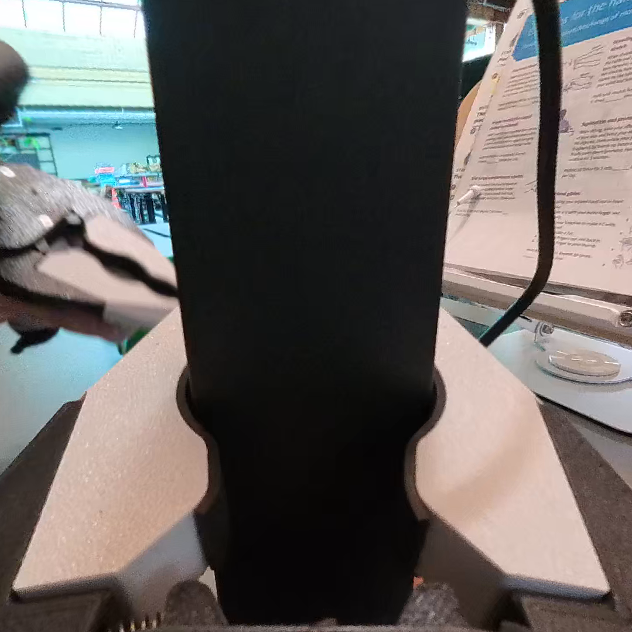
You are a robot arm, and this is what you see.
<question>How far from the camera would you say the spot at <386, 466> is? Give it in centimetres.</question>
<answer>approximately 9.3 cm</answer>
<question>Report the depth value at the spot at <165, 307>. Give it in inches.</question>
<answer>approximately 11.3 in</answer>
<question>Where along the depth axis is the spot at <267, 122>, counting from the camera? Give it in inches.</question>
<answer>approximately 2.8 in</answer>
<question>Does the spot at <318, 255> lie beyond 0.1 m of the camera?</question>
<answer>no</answer>
